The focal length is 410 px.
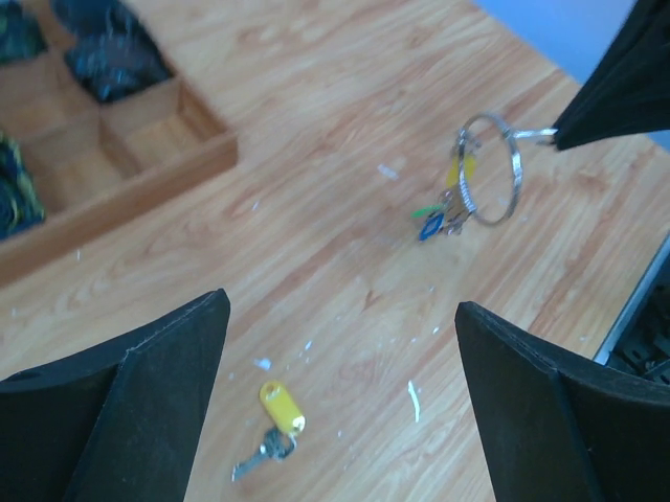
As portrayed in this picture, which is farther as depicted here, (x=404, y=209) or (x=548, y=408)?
(x=404, y=209)

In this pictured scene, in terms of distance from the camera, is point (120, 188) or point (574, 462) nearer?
point (574, 462)

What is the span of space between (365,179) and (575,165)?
11.69 inches

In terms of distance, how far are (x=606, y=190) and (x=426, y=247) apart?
285 mm

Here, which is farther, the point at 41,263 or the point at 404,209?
the point at 404,209

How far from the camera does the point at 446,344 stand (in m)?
0.395

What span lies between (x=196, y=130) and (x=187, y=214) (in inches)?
4.04

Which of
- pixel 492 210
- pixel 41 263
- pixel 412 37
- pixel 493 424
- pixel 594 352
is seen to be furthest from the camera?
pixel 412 37

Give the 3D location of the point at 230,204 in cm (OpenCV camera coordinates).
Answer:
(-11.1, -5.1, 41.2)

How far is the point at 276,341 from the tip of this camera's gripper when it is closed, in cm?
22.9

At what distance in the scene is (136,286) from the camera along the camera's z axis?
14.12 inches

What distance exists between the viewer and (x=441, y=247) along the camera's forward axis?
44.1 cm

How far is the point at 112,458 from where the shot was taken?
0.077 meters

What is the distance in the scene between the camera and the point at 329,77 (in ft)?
1.695

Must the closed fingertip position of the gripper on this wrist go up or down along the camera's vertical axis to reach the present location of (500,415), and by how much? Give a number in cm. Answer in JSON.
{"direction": "down", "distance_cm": 2.3}

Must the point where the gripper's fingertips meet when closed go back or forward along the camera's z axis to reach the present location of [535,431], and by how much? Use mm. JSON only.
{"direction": "back", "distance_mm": 63}

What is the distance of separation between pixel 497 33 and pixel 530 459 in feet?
2.305

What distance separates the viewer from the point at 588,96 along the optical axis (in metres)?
0.233

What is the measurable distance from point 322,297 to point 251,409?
11.7cm

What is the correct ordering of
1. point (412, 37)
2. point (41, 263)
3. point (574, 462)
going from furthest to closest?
point (412, 37) → point (41, 263) → point (574, 462)

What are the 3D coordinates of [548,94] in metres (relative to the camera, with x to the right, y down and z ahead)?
(0.303, -0.235, 0.594)

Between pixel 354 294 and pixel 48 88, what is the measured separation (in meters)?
0.370

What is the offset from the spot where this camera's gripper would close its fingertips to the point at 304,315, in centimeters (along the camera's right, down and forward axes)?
(-3.4, 3.7, 22.9)

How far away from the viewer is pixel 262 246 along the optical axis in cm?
39.9

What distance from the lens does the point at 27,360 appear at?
1.041 feet

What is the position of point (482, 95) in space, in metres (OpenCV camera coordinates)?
(0.194, -0.220, 0.561)

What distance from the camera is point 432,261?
0.431m
